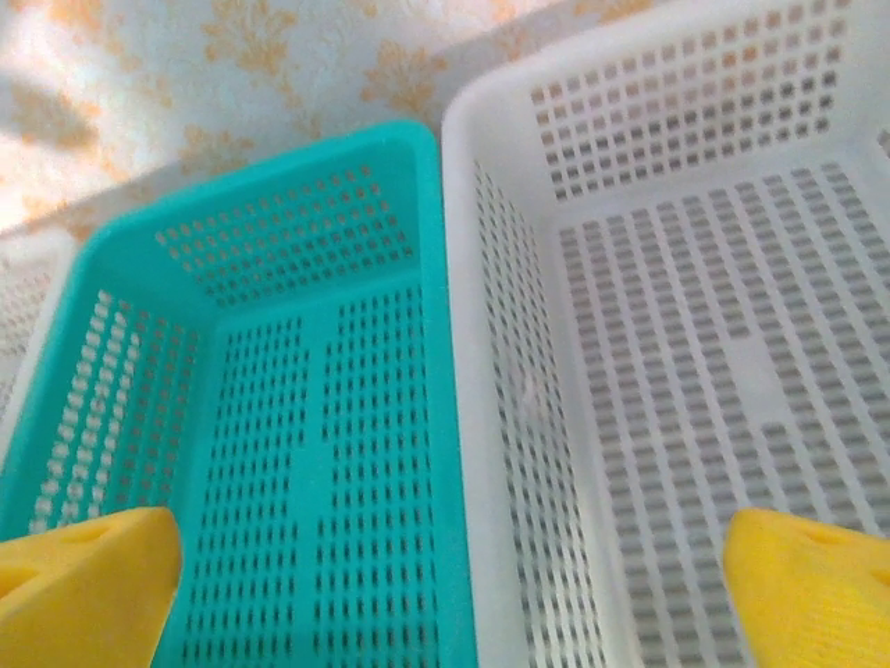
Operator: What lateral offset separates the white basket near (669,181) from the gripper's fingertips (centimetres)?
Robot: The sideways correction needed to align the end effector with the white basket near (669,181) is 14.0 cm to the right.
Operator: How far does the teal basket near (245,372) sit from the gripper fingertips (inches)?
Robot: The separation between the fingertips and the teal basket near (245,372) measures 13.7 in.
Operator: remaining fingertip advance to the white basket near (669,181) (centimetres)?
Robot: Projected onto the approach axis, the distance from the fingertips to the white basket near (669,181) comes to 28.5 cm.
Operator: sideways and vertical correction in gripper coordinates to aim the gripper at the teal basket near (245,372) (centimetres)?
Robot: To line the gripper up with the teal basket near (245,372) in its own frame, it should move 15.4 cm to the left and 13.4 cm down.
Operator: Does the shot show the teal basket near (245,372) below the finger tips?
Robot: No.
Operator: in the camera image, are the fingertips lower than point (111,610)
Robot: No.
